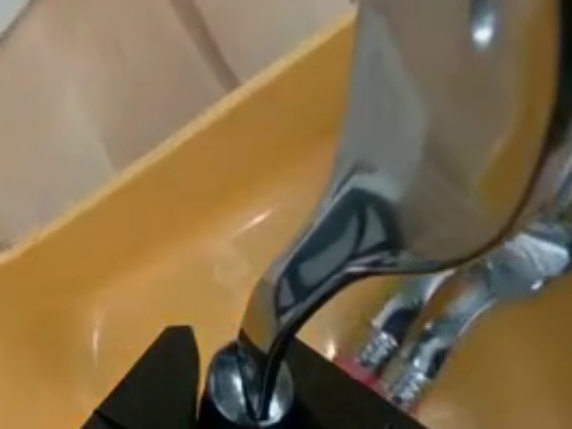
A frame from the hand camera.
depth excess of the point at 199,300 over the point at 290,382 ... 0.10m.
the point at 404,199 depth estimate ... 0.08m.
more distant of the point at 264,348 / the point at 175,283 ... The point at 175,283.
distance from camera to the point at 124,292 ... 0.20m.
